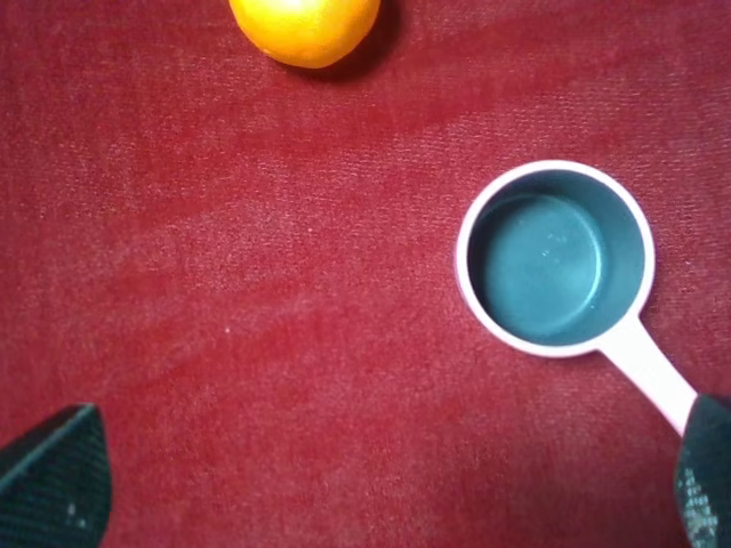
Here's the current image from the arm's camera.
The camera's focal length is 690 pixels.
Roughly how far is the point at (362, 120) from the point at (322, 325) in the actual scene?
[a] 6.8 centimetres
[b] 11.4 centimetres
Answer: [b] 11.4 centimetres
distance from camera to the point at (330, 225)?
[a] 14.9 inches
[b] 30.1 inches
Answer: [a] 14.9 inches
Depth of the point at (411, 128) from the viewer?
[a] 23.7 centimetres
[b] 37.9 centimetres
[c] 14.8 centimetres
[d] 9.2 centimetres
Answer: [b] 37.9 centimetres
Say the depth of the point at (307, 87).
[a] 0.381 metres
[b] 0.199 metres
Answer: [a] 0.381 metres
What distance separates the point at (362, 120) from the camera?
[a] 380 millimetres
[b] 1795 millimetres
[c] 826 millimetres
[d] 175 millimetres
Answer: [a] 380 millimetres
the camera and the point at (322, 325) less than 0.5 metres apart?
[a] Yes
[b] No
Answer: [a] Yes
